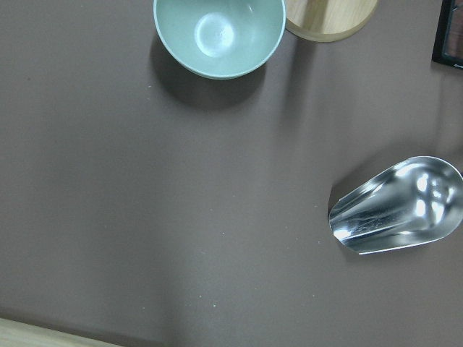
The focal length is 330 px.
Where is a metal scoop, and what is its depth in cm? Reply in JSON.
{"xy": [409, 206], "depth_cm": 39.0}
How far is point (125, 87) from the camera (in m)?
0.38
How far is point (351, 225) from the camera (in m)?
0.40
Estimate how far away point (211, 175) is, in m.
0.39
